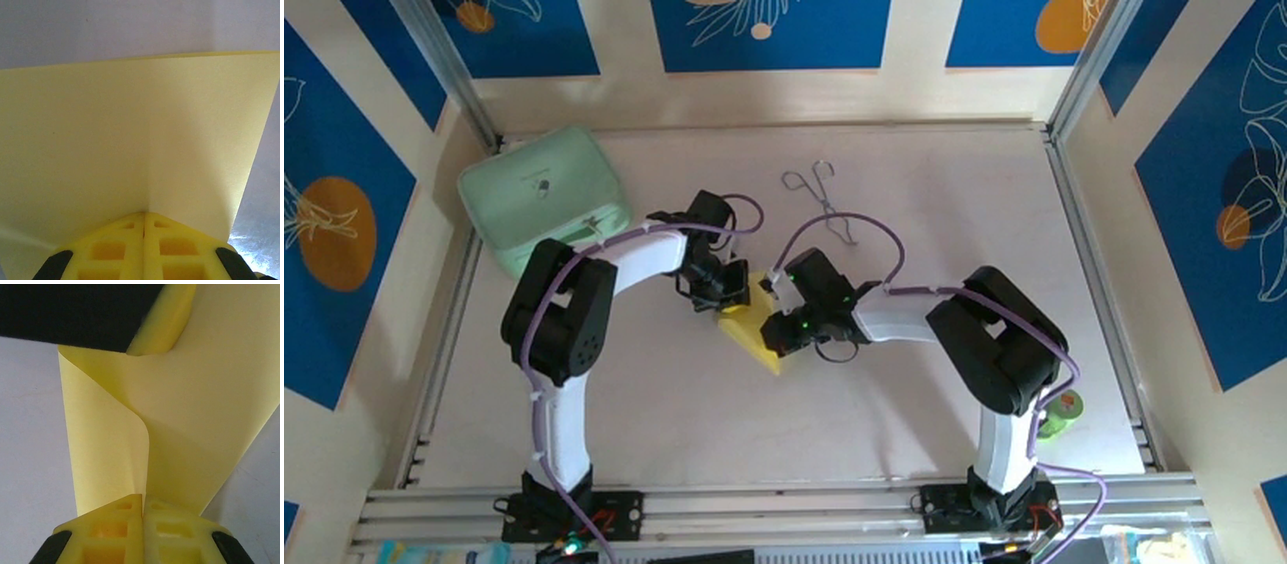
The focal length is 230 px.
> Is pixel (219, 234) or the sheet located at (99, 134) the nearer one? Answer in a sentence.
The sheet located at (99, 134) sits closer.
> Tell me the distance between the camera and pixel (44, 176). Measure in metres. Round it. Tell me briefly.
Looks like 0.07 meters.
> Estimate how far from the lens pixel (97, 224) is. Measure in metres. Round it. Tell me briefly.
Somewhere near 0.08 meters.
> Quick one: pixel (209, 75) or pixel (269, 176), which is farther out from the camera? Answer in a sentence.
Pixel (269, 176) is deeper.
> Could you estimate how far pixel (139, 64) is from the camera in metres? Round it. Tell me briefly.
Around 0.06 meters.
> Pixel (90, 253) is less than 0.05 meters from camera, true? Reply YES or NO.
NO
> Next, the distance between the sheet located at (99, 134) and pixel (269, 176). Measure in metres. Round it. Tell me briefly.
Best guess: 0.10 meters.
